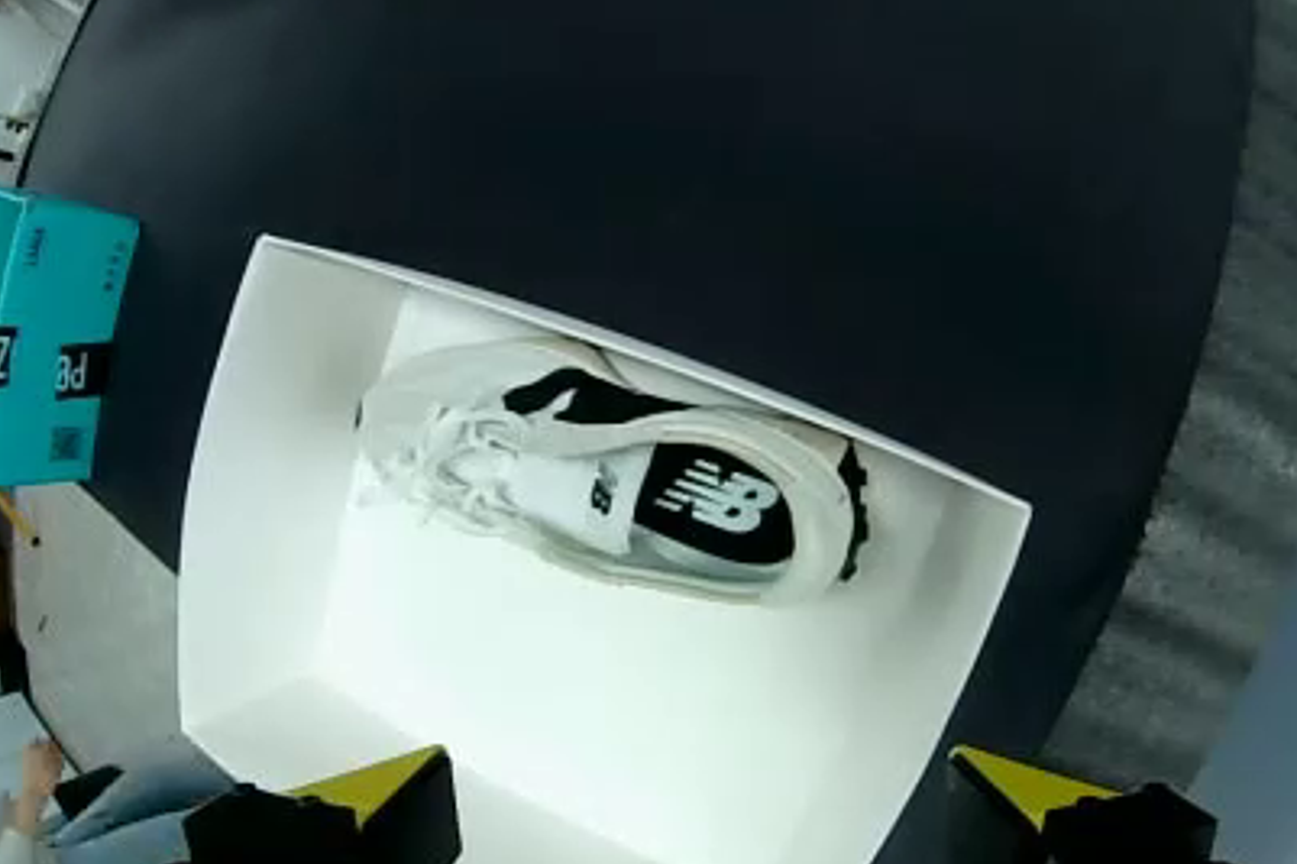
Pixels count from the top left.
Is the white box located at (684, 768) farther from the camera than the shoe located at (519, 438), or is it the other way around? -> white box
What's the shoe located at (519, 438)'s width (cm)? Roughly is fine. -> 9
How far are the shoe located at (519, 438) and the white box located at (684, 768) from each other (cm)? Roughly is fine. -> 23
